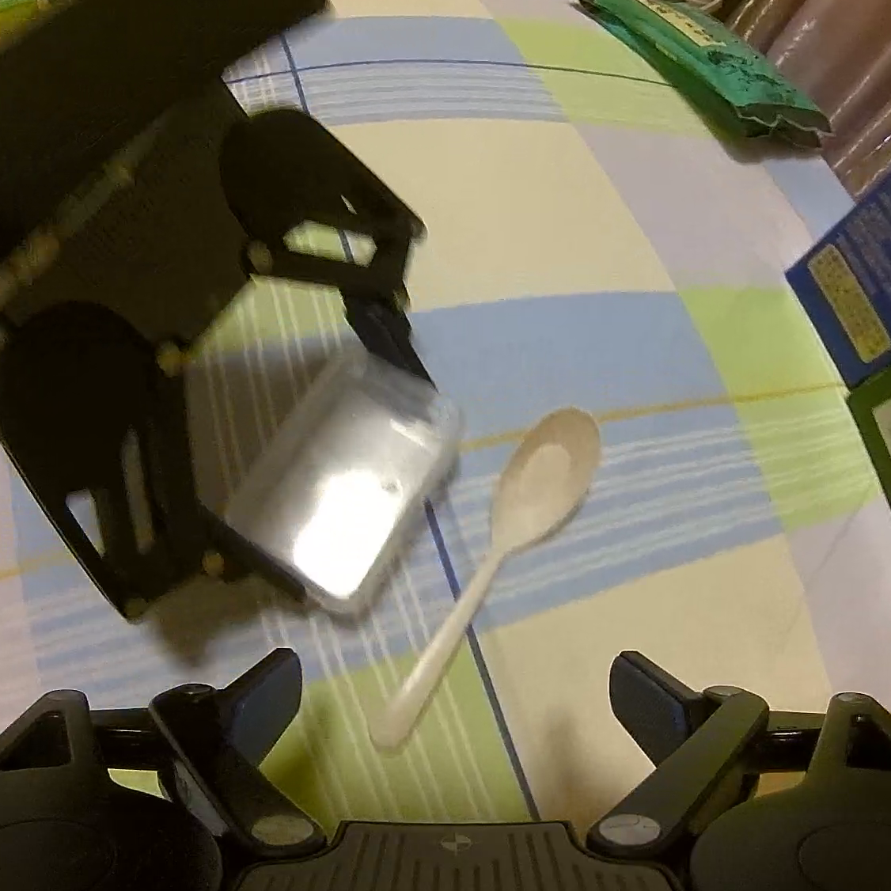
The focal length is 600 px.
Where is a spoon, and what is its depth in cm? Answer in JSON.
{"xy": [497, 541], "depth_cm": 22.8}
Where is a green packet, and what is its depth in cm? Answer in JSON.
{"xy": [703, 58], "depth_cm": 32.7}
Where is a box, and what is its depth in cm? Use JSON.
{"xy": [346, 494], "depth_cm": 21.4}
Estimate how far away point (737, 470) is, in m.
0.266
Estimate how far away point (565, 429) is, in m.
0.233
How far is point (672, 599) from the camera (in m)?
0.240
